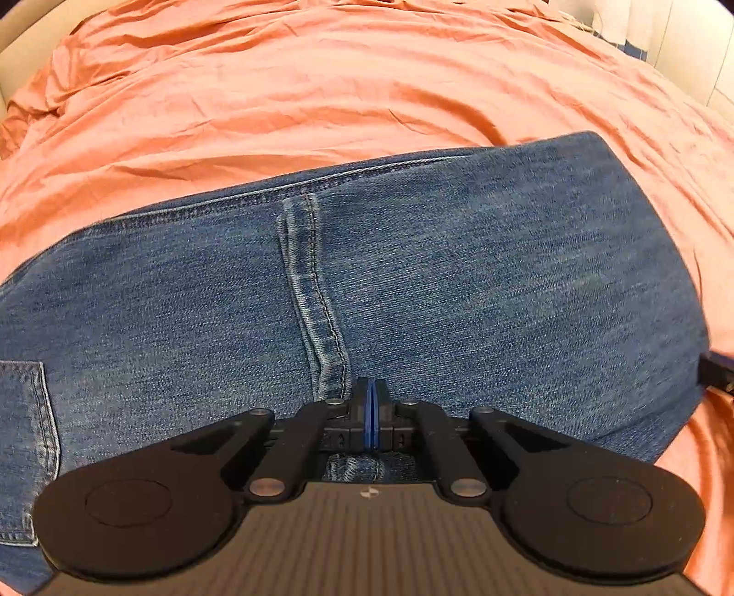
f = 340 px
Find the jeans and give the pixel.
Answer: x=459, y=276
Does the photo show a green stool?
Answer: no
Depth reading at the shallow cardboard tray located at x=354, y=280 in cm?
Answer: The camera can't see the shallow cardboard tray from here.
